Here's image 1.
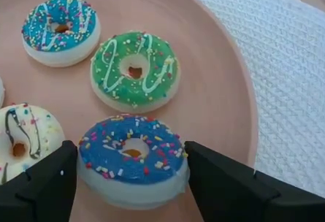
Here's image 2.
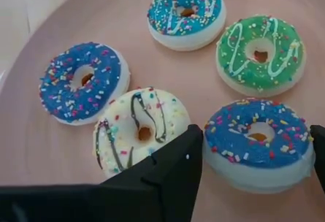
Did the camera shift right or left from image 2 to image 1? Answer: Right
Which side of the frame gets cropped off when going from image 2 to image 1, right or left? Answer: Left
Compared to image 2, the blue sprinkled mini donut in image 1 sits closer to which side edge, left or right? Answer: Left
